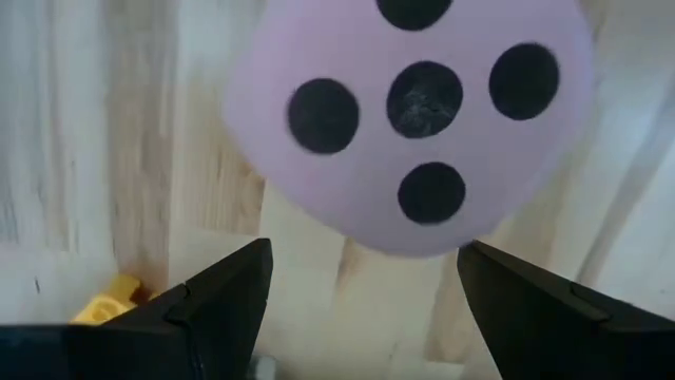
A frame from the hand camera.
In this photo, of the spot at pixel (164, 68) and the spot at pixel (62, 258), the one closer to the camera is the spot at pixel (164, 68).
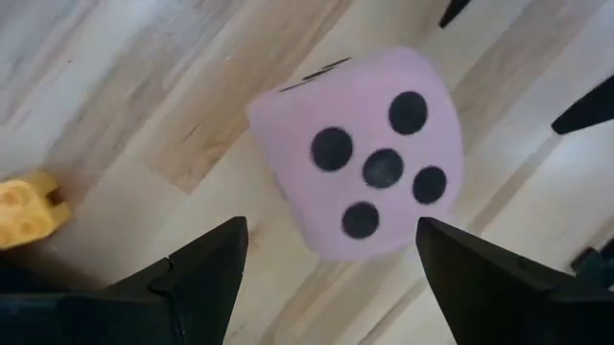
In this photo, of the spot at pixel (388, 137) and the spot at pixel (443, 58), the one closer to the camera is the spot at pixel (388, 137).
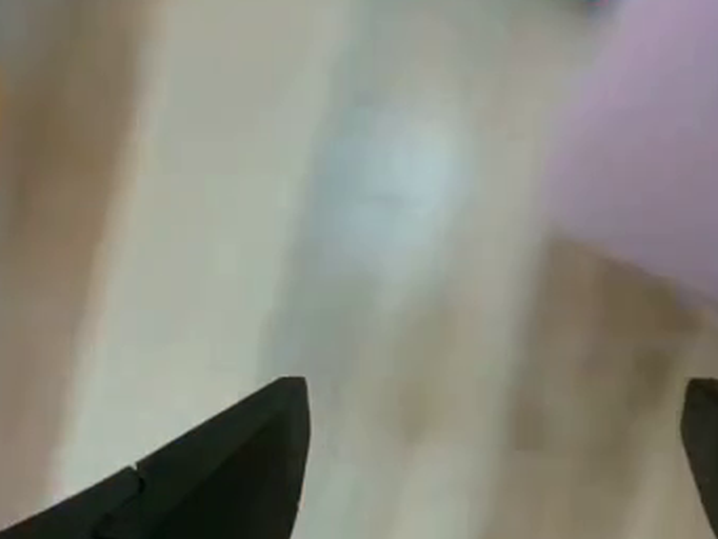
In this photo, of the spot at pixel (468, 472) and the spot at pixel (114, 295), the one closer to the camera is the spot at pixel (468, 472).
